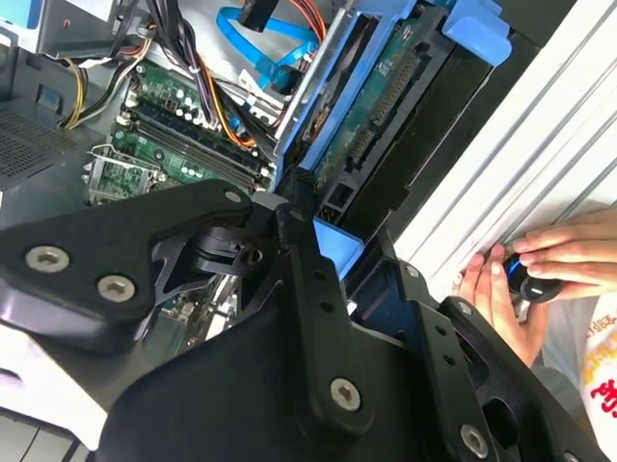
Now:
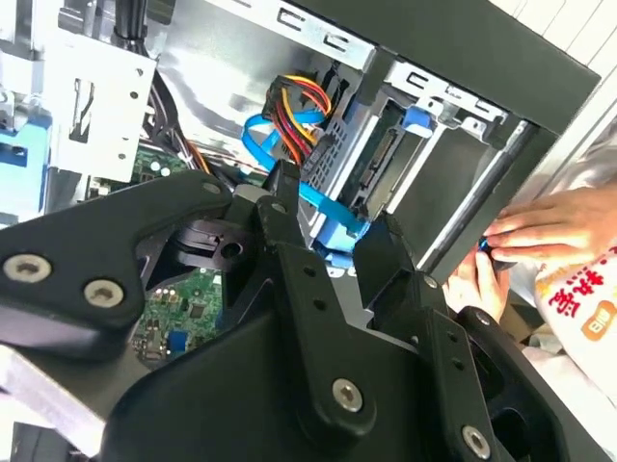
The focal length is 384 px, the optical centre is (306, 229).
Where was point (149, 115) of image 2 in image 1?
[160, 7]
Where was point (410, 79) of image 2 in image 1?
out of view
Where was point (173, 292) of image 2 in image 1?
hidden
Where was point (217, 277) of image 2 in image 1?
hidden
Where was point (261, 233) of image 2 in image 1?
on the gripper
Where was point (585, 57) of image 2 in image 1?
out of view
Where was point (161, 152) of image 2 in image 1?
[187, 82]
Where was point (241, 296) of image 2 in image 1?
on the gripper
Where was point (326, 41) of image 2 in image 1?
out of view
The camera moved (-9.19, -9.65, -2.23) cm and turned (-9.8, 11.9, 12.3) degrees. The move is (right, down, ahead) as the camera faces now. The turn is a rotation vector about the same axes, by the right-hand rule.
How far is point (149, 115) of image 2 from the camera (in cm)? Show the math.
Same point in image 1: (160, 7)
Lens distortion: small
With the camera's turn undone = (160, 7) rotated by (9.8, -11.9, -12.3) degrees = (-35, -72)
Parallax in y = -72 − 115 = -187 px
Pixels from centre = -72 − 229 = -301 px
Depth = (focal length × move down − pixels from centre × move ahead) ÷ parallax = (384 × (-9.65) − (-301) × (-2.23)) ÷ (-187) = (-3705.6 − 671.23) ÷ (-187) = -4376.83 ÷ (-187) = 23.4 cm
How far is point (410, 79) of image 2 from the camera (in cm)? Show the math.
Same point in image 1: out of view, so can't triangulate
Estimated depth ≈ 18.4 cm
